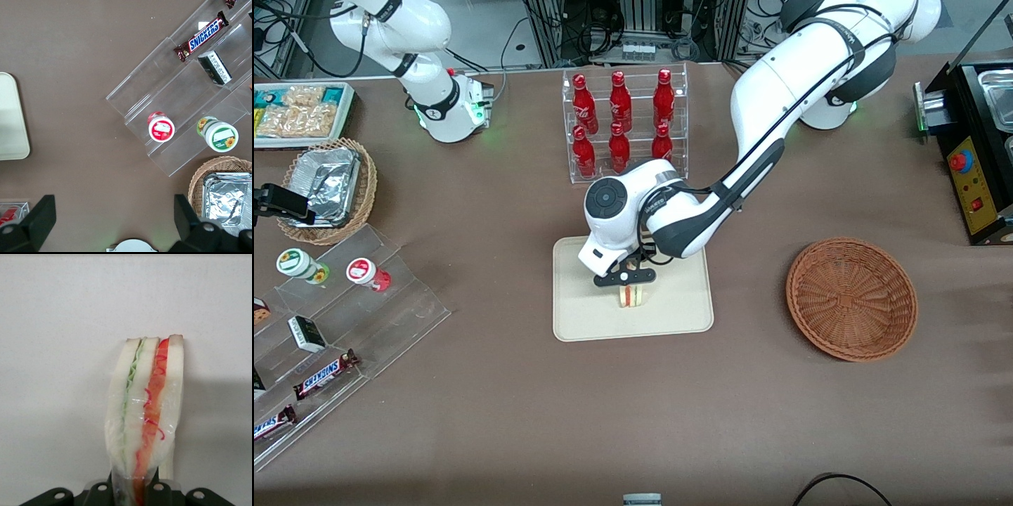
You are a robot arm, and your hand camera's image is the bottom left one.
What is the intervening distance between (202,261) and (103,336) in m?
0.10

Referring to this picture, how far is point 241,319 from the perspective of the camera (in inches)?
7.51

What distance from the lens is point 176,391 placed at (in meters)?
0.15

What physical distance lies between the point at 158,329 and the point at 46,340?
0.326 feet

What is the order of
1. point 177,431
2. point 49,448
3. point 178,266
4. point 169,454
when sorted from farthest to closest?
point 49,448, point 177,431, point 178,266, point 169,454

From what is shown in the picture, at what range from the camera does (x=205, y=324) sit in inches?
7.76

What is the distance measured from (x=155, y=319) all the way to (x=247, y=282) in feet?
0.26

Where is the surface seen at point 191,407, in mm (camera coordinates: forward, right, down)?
(210, 59, 25)

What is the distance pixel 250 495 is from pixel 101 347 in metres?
0.20

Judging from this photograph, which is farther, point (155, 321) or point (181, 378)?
point (155, 321)

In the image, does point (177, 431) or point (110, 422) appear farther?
point (177, 431)

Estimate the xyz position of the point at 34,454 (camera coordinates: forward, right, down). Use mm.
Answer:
(248, -90, 74)

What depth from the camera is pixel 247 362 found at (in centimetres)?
19.5

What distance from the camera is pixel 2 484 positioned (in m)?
0.26

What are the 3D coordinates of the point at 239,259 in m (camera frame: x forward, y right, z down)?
(0.184, 0.090, -0.095)

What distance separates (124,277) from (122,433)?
0.13m

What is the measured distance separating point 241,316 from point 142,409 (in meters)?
0.12

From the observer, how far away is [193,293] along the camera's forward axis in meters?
0.20

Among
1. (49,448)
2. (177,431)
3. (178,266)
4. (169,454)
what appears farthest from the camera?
(49,448)

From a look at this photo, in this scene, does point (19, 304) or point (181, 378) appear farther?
point (19, 304)

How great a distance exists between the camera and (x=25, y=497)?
0.848 ft

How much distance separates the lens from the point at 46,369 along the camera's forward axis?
230 mm

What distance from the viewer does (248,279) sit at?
7.29 inches
